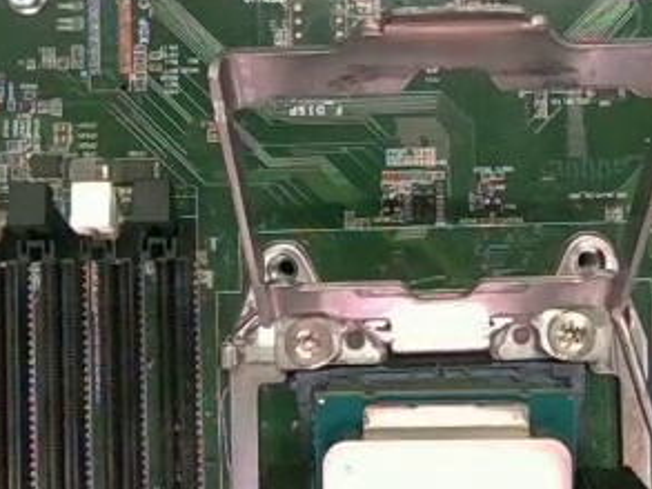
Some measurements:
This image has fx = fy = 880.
Operator: Estimate, in the real 3D scene, the distance from the spot at (x=263, y=116) to the spot at (x=303, y=178). Report lengths in cm. Tell me briefly.
Robot: About 1.4 cm, straight-line.
Operator: How far is the spot at (x=303, y=178) from where the picture was taken (cm)? Tell me briefly.
Robot: Estimated at 16.4 cm.
Operator: camera to the spot at (x=403, y=410) distance pls
Report lengths in cm. Tell me briefly.
Robot: 15.5 cm.
Operator: Say how far the spot at (x=441, y=107) is from the spot at (x=403, y=410). Report lengths in cm. Tell me briefly.
Robot: roughly 5.5 cm
Operator: Report the depth value at the spot at (x=441, y=107). Report lengths in cm. Answer in a sentence.
Robot: Its depth is about 16.1 cm.
Operator: Estimate the distance that separates the spot at (x=548, y=436) and the spot at (x=448, y=167). Report lengths in cm. Answer in a sentence.
Robot: It comes to 5.1 cm.
Operator: Let me know the depth of the spot at (x=263, y=116). Report lengths in cm. Tell me briefly.
Robot: Maybe 16.4 cm.
Operator: So how far away from us is the spot at (x=448, y=167) in this picture (cm)? Tell me briefly.
Robot: 16.2 cm or so.
